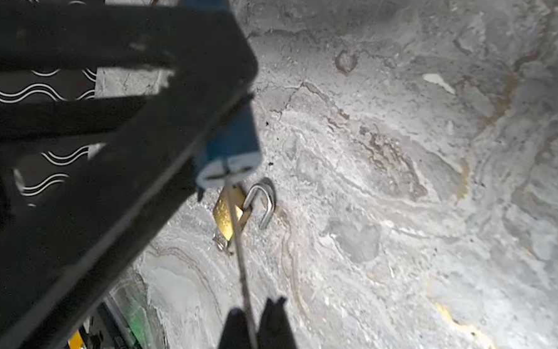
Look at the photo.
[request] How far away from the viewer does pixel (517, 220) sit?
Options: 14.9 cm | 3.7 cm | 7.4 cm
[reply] 14.9 cm
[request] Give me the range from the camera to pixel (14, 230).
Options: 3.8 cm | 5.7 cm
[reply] 5.7 cm
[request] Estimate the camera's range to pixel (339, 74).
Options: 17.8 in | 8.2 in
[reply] 8.2 in
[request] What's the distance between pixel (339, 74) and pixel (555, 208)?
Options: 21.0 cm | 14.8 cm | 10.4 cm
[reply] 10.4 cm
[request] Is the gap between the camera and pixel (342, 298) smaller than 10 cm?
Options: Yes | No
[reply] No
